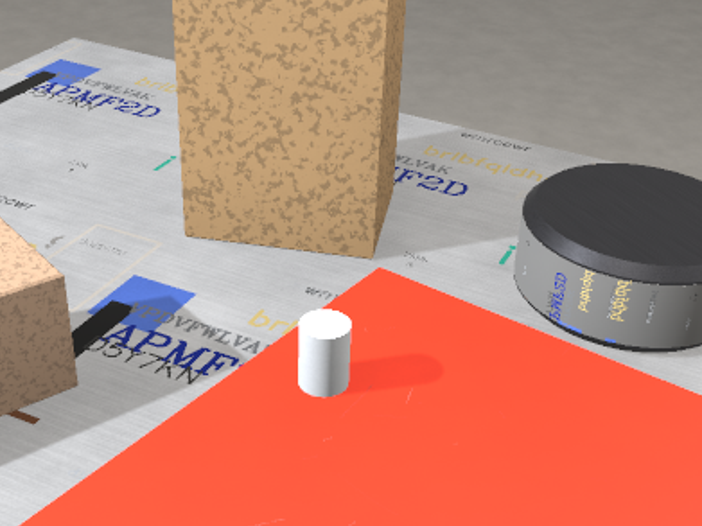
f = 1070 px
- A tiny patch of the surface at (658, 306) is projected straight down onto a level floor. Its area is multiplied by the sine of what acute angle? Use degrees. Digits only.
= 0
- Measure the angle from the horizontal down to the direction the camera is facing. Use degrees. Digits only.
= 31
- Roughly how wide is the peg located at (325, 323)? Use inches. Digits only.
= 0.6
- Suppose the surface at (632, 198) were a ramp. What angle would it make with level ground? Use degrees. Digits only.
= 0
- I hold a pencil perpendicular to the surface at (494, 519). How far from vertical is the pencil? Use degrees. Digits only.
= 0
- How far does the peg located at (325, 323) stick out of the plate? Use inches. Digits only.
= 0.8
